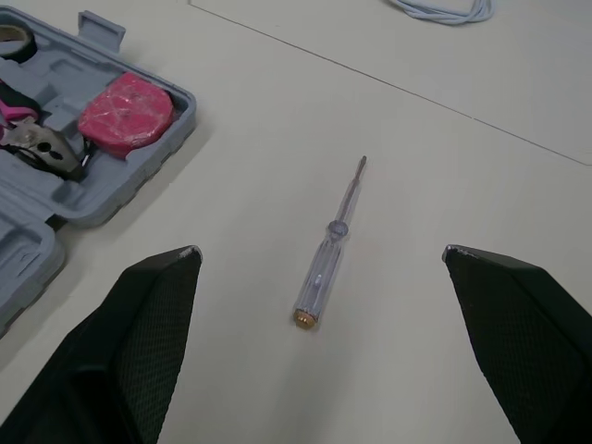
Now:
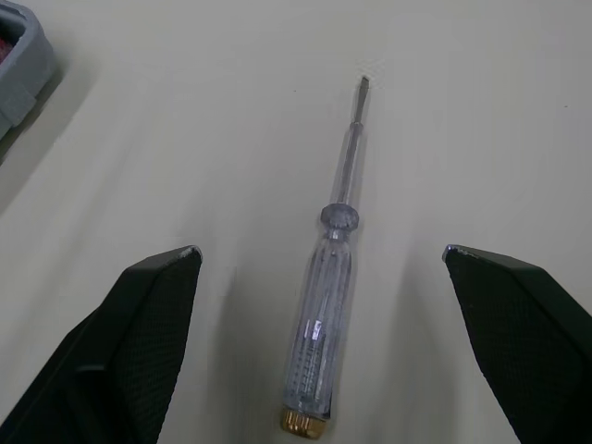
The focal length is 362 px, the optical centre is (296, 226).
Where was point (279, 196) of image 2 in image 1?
[308, 211]
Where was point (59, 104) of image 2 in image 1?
[195, 143]
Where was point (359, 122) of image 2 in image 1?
[358, 179]
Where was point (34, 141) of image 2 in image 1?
[180, 161]
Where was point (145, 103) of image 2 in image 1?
[241, 150]
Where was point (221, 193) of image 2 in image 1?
[277, 205]
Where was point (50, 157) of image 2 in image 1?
[188, 171]
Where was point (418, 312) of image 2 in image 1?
[372, 281]
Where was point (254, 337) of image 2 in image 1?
[285, 278]
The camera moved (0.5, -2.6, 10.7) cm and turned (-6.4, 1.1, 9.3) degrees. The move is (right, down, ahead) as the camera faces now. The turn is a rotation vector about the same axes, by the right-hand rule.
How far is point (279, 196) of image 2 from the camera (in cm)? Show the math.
Same point in image 1: (308, 211)
Lens distortion: small
Without the rotation = (308, 211) rotated by (6.4, -1.1, -9.3) degrees = (295, 169)
Shift in y = 169 - 196 = -27 px
Pixels from centre = 169 - 226 = -57 px
Depth = (focal length * move down - pixels from centre * move ahead) / shift = (362 * (-2.6) - (-57) * 10.7) / (-27) = (-941.2 - (-609.9)) / (-27) = -331.3 / (-27) = 12.3 cm
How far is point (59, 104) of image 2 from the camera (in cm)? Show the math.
Same point in image 1: (195, 143)
Lens distortion: small
Without the rotation = (195, 143) rotated by (6.4, -1.1, -9.3) degrees = (168, 118)
Shift in x = 168 - 59 = 109 px
Pixels from centre = 168 - 296 = -128 px
Depth = (focal length * move right - pixels from centre * move ahead) / shift = (362 * 0.5 - (-128) * 10.7) / 109 = (181 - (-1369.6)) / 109 = 1550.6 / 109 = 14.2 cm
